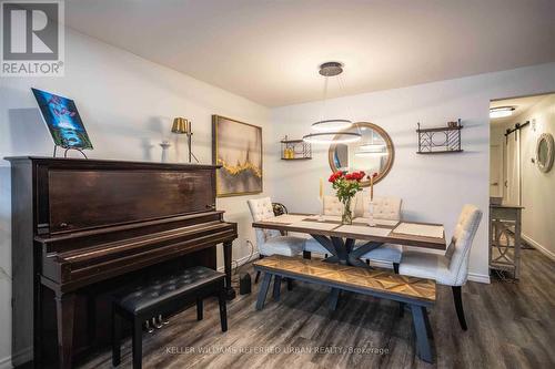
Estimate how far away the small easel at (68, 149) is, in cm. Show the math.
Opposite edges: (52, 152), (85, 153)
True span ~ 26.1 cm
Apparent span = sqrt((85 - 52)**2 + (153 - 152)**2) = 33 px
Focal length ~ 260 px
Distance = focal length * true span / apparent span = 260 * 26.1 / 33 = 205.6 cm
